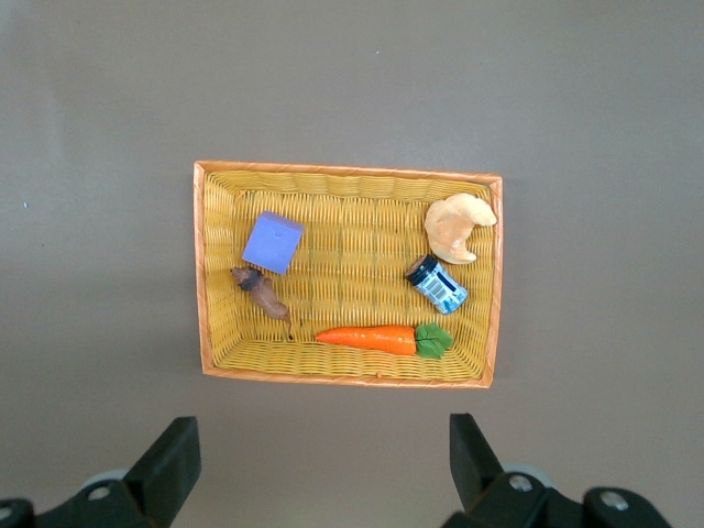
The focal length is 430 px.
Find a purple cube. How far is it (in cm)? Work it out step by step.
Position in the image: (275, 237)
Edge pixels: (263, 267), (283, 217)
Size in pixels = sqrt((283 - 263)^2 + (267 - 217)^2) = 54 px
Real size ≈ 7.0 cm
Distance from the camera = focal length * real size / size in pixels = 430 * 7.0 / 54 = 55.7 cm
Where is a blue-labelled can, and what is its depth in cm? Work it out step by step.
Position in the image: (429, 277)
Edge pixels: (414, 262), (459, 306)
Size in pixels = sqrt((459 - 414)^2 + (306 - 262)^2) = 63 px
Real size ≈ 8.5 cm
Distance from the camera = focal length * real size / size in pixels = 430 * 8.5 / 63 = 58.0 cm
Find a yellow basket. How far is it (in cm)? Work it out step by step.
Position in the image: (363, 215)
Edge pixels: (197, 269), (501, 283)
Size in pixels = sqrt((501 - 197)^2 + (283 - 269)^2) = 304 px
Real size ≈ 39.4 cm
Distance from the camera = focal length * real size / size in pixels = 430 * 39.4 / 304 = 55.7 cm
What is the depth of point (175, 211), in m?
0.603
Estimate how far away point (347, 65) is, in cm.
57.8
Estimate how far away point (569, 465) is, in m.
0.649
